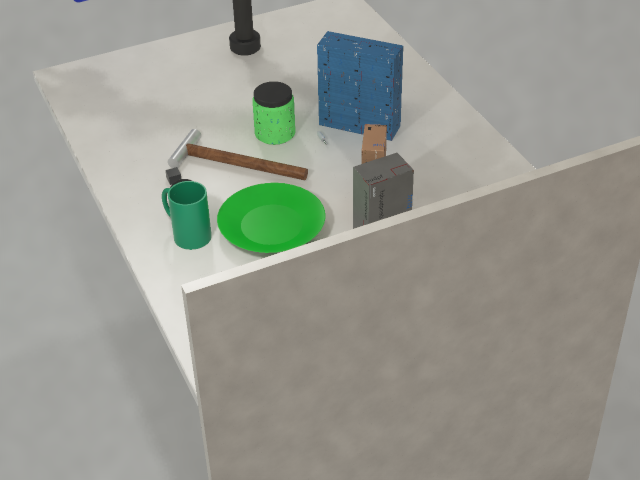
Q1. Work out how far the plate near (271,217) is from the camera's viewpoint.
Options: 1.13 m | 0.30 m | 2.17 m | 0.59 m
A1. 2.17 m

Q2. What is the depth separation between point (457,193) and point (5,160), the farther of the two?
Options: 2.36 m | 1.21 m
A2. 1.21 m

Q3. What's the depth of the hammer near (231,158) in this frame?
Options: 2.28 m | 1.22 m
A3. 2.28 m

